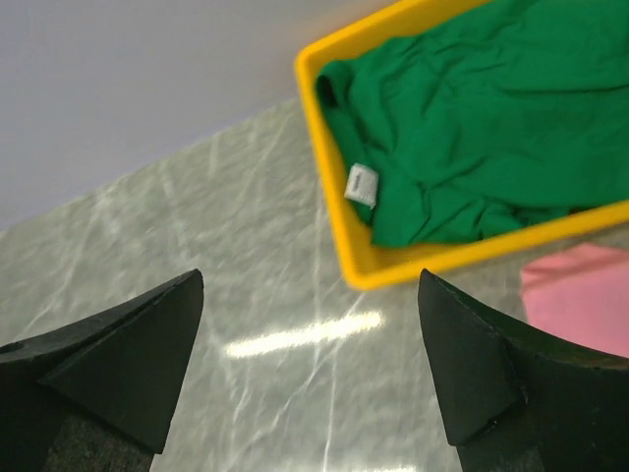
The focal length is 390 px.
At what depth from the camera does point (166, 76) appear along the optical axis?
39.1 cm

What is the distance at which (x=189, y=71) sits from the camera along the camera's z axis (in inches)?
15.37

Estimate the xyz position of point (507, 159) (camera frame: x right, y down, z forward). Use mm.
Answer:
(158, -64, 328)

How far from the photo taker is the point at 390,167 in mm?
361

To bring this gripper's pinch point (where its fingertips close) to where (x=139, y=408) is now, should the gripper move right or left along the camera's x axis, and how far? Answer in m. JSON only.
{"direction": "left", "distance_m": 0.042}

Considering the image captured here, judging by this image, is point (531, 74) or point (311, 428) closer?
point (531, 74)

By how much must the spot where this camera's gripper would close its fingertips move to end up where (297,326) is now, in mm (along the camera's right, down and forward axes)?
(-20, 77, 249)

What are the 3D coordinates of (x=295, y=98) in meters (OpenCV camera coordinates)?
(-0.032, -0.159, 0.453)

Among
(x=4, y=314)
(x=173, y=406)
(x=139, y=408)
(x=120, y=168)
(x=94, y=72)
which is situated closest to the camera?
(x=139, y=408)

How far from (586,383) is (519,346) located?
0.95 inches

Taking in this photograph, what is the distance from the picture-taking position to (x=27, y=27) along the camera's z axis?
31.1cm

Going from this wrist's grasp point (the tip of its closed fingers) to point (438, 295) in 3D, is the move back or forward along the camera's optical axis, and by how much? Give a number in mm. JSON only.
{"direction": "back", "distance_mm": 27}

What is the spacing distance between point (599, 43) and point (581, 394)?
38.5 cm

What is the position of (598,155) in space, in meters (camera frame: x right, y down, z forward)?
(0.221, -0.063, 0.306)

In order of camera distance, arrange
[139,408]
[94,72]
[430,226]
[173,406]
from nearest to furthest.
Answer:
[139,408], [173,406], [430,226], [94,72]

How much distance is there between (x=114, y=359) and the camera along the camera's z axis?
8.7 cm

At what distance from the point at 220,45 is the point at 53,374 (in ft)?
1.200

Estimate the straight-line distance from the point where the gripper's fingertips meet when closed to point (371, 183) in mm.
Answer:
222

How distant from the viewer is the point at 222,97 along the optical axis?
1.434ft

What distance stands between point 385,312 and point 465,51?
0.259 m

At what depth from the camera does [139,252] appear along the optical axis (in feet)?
1.648

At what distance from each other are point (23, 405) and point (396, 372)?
0.330 m

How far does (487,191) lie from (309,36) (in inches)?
8.90

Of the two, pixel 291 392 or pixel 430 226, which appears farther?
pixel 291 392

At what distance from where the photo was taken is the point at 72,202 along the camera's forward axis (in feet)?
1.879

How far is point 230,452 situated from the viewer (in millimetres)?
401

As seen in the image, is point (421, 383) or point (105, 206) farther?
point (105, 206)
